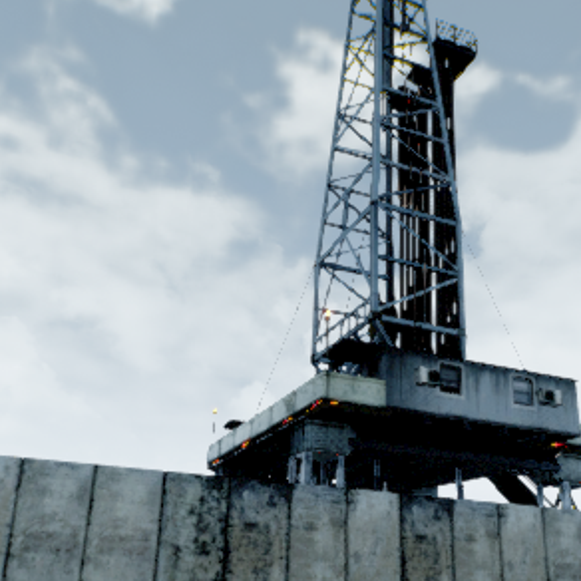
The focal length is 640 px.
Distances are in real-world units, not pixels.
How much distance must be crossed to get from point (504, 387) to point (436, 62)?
1817 centimetres

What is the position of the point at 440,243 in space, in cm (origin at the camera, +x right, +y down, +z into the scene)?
(642, -172, 2756)

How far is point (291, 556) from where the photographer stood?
452 inches

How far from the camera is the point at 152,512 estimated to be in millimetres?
10938

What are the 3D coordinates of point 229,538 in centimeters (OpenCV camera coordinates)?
(-111, 464, 1122)

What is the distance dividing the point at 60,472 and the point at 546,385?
15.2 meters

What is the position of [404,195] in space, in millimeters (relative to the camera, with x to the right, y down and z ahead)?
(5566, -4246, 31657)

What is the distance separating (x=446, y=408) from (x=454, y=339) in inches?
313

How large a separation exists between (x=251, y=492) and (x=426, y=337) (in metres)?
18.1

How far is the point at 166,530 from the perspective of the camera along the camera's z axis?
35.8 feet

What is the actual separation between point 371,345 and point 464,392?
3271mm

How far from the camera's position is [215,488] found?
37.7ft

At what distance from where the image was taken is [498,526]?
13298 mm

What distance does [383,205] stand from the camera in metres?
25.3

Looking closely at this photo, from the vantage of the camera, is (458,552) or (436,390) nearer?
(458,552)

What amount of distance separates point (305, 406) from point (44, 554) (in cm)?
919

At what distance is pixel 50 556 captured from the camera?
33.2 feet

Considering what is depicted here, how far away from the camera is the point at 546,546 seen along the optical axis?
13535 mm

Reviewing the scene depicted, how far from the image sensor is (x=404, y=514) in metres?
12.6
